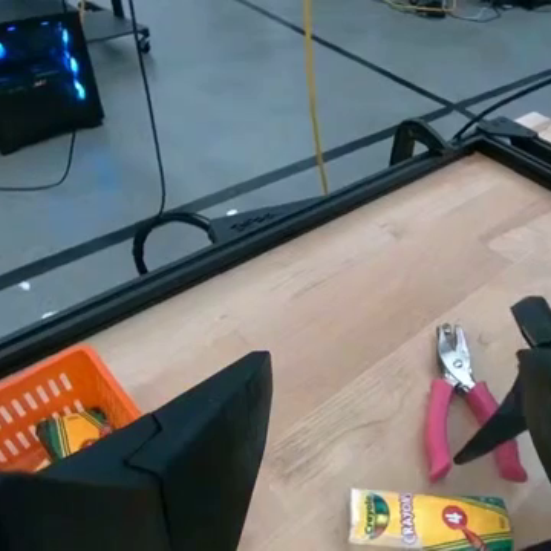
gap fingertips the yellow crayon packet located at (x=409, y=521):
8.6 inches
